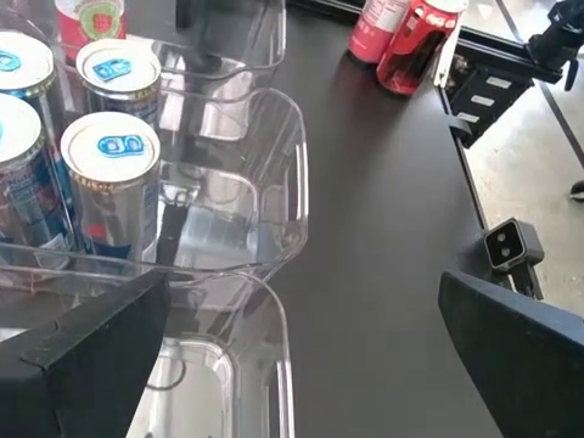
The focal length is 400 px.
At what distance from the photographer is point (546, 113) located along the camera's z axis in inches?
96.08

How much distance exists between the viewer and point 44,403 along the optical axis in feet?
0.178

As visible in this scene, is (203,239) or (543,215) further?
(543,215)

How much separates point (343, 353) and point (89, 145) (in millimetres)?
251

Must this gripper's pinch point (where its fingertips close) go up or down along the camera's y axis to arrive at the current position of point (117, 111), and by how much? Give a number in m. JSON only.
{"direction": "up", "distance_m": 0.088}

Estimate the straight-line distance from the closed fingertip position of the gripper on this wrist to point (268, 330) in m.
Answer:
0.136

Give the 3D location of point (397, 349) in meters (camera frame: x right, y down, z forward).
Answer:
(0.093, 0.116, 0.352)

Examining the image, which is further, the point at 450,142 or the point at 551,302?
the point at 551,302

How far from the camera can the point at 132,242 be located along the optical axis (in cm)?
25.1

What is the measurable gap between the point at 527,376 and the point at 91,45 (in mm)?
289

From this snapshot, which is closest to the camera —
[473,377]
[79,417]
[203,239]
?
[79,417]

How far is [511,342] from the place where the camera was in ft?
0.272

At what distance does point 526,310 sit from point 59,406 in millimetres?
87

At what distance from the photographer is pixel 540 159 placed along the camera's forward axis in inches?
83.87

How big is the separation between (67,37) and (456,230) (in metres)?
0.469

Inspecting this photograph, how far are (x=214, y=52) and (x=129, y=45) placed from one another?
10.39 inches

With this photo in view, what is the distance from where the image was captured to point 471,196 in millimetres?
499

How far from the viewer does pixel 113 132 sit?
0.716 ft

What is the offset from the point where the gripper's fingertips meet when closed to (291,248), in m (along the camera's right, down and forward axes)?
(-0.006, -0.001, 0.143)

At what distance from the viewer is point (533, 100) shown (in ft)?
8.155

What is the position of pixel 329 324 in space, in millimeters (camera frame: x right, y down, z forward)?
(32, 92, 345)

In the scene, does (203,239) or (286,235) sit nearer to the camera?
(286,235)

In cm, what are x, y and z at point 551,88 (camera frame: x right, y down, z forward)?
(169.4, -85.5, 264.2)

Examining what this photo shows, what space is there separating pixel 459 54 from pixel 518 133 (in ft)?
5.851

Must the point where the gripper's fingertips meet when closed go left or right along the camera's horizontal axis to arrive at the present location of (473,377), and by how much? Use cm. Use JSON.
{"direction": "right", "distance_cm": 3.9}

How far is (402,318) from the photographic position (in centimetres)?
37.1

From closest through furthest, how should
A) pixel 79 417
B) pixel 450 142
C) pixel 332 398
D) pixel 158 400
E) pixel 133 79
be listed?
1. pixel 79 417
2. pixel 133 79
3. pixel 158 400
4. pixel 332 398
5. pixel 450 142
